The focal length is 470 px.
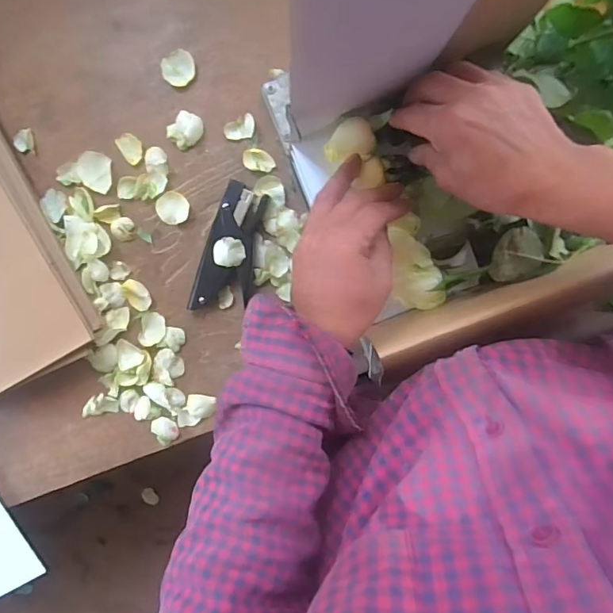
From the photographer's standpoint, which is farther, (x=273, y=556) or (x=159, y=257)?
(x=159, y=257)

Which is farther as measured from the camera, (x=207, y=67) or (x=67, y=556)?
(x=67, y=556)

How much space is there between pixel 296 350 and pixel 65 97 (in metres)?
0.419

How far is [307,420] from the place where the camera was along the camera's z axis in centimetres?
33.6

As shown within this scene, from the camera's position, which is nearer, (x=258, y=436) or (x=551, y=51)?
(x=258, y=436)

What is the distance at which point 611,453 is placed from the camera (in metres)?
0.272

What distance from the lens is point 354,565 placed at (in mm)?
245

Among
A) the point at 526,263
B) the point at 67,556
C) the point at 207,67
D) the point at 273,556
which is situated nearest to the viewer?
the point at 273,556

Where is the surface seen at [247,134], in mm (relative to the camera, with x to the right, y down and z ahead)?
(-68, -192, 517)

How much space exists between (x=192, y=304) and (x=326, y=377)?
0.803 ft

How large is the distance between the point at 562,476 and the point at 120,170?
19.45 inches

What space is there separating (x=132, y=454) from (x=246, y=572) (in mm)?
303

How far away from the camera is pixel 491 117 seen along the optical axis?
0.327 m

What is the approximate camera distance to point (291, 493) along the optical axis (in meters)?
0.331

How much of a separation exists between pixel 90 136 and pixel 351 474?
0.456m

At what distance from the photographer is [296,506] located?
327 millimetres

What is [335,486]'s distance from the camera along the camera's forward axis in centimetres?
36.9

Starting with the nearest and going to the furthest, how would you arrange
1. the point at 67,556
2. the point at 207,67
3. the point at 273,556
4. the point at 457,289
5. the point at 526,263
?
1. the point at 273,556
2. the point at 526,263
3. the point at 457,289
4. the point at 207,67
5. the point at 67,556

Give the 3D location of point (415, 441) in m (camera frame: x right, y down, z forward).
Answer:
(0.068, 0.087, 0.321)

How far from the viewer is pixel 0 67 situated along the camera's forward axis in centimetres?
50.1

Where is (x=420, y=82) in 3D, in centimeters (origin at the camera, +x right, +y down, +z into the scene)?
(8.8, -17.7, 38.0)

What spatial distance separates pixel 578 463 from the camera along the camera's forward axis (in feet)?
0.895

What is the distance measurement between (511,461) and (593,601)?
0.084m
